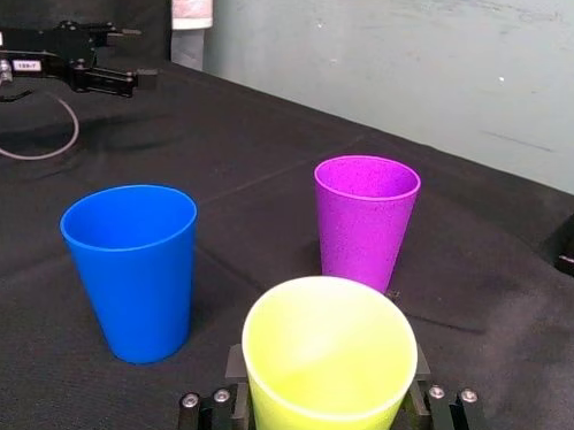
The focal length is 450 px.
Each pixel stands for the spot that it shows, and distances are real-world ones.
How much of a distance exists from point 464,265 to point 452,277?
22mm

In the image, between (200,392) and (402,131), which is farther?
(402,131)

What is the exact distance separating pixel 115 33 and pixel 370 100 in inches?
22.08

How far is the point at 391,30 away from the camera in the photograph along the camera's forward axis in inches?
32.91

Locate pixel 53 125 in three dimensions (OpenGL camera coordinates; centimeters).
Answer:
(-28.3, 10.8, -55.4)

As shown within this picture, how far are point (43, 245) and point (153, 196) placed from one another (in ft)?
0.464

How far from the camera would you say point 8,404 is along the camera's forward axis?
0.723 ft

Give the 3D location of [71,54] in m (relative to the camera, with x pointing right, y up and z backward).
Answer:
(-0.198, 0.148, -0.420)

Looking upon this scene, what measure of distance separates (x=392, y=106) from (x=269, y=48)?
369 mm

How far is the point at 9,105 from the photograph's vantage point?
2.011ft

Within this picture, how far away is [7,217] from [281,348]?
0.298 meters

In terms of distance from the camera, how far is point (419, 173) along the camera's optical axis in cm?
48.3

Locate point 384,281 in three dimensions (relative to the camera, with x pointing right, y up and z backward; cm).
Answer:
(6.3, -4.3, -29.1)

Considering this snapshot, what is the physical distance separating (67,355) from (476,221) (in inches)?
13.11

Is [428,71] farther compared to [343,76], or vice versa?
[343,76]

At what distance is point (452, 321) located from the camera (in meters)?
0.284

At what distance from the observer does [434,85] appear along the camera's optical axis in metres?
0.806

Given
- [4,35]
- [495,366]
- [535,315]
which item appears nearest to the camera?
[495,366]

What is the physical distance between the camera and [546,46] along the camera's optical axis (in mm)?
656

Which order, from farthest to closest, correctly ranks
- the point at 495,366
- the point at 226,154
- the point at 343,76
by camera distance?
the point at 343,76, the point at 226,154, the point at 495,366

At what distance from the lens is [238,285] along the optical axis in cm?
30.7

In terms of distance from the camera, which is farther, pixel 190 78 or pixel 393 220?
pixel 190 78

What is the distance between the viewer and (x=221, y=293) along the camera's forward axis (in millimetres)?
299
